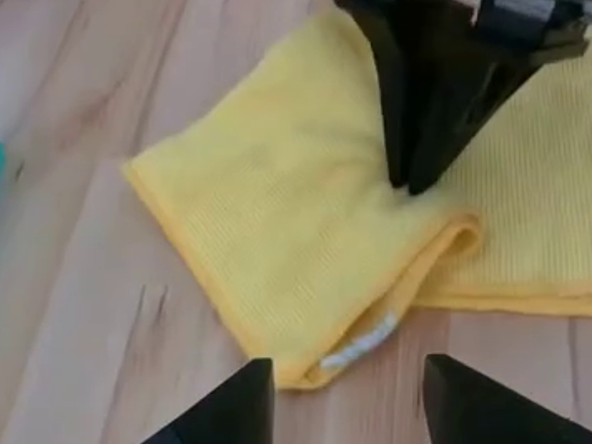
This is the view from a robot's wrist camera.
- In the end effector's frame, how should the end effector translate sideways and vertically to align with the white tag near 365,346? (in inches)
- 0.6 in right / 1.3 in down
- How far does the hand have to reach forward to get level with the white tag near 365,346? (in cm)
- about 8.4 cm
